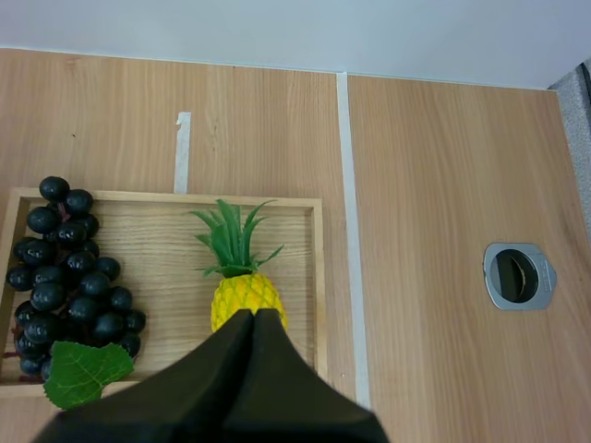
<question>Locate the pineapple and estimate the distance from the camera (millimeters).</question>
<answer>242,293, 261 millimetres</answer>
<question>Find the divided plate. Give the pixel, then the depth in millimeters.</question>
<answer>not in the image</answer>
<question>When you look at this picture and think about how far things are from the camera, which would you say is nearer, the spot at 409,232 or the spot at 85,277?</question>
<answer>spot at 85,277</answer>
